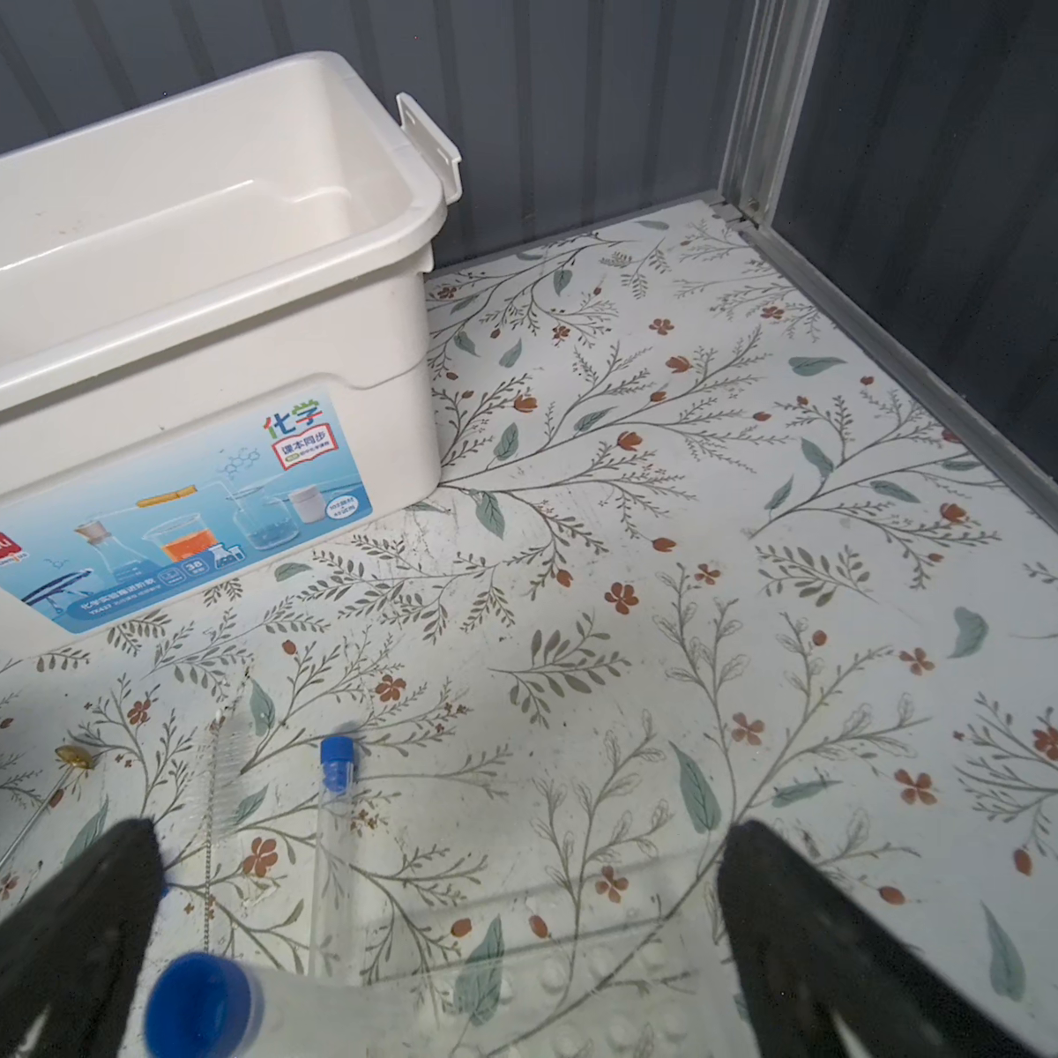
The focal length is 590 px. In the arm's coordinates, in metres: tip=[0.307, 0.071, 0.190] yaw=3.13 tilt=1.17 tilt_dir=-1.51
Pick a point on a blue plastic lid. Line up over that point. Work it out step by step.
Blue plastic lid: pixel (204, 1001)
Spot straight below the gripper: (513, 968)
Error right in the picture: about -0.044 m
Error up in the picture: about -0.016 m
Picture right, in the arm's axes = (cos(yaw), sin(yaw)) = (cos(3.13), sin(3.13)) = (-1.000, 0.012)
Picture up, in the arm's axes = (-sin(yaw), cos(yaw)) = (-0.012, -1.000)
Move = error right * picture right + error up * picture up = -0.044 * (-1.000, 0.012) + (-0.016) * (-0.012, -1.000) = (0.044, 0.015) m
Target = tip + move = (0.307, 0.071) + (0.044, 0.015) = (0.351, 0.086) m
Distance to move = sqrt(0.044^2 + 0.015^2) = 0.046 m
Lined up already (within 0.02 m)? 0.046 >= 0.02, so no
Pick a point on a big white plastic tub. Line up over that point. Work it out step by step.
Big white plastic tub: pixel (63, 380)
Spot straight below the gripper: (513, 968)
Error right in the picture: about -0.134 m
Error up in the picture: about 0.151 m
Picture right, in the arm's axes = (cos(yaw), sin(yaw)) = (cos(3.13), sin(3.13)) = (-1.000, 0.012)
Picture up, in the arm's axes = (-sin(yaw), cos(yaw)) = (-0.012, -1.000)
Move = error right * picture right + error up * picture up = -0.134 * (-1.000, 0.012) + 0.151 * (-0.012, -1.000) = (0.132, -0.153) m
Target = tip + move = (0.307, 0.071) + (0.132, -0.153) = (0.439, -0.082) m
Distance to move = sqrt(0.132^2 + (-0.153)^2) = 0.202 m
Lined up already (within 0.02 m)? 0.202 >= 0.02, so no
